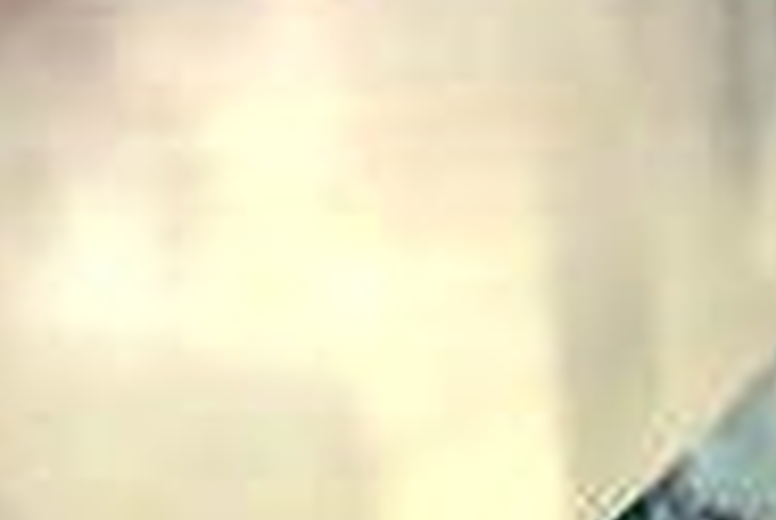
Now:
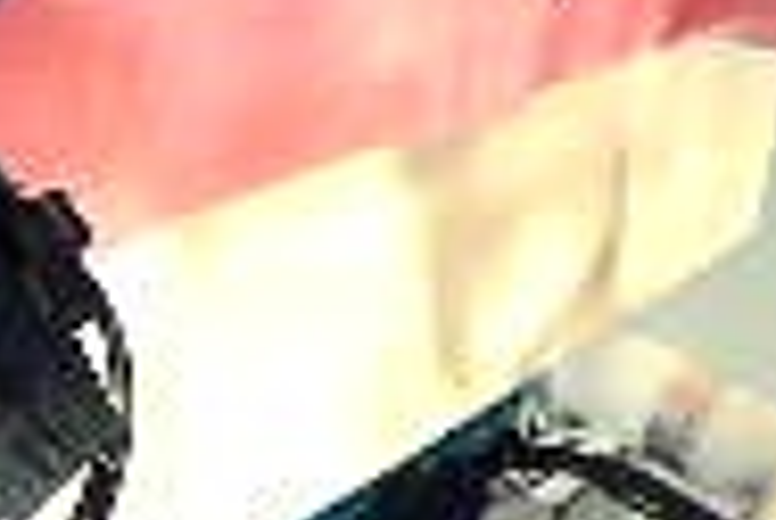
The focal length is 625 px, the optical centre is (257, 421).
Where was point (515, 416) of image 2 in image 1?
out of view
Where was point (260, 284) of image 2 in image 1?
[52, 234]
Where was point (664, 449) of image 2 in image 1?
out of view
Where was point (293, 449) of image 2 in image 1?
out of view
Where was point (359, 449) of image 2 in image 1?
out of view
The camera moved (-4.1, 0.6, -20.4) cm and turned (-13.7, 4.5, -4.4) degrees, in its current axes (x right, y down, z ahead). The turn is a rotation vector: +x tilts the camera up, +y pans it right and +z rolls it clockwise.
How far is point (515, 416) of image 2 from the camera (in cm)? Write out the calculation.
Match in image 1: out of view, so can't triangulate
Depth: about 59.4 cm
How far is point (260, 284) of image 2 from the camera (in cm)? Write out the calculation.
Match in image 1: (52, 234)
Lens distortion: too large to triangulate
Depth: about 29.3 cm
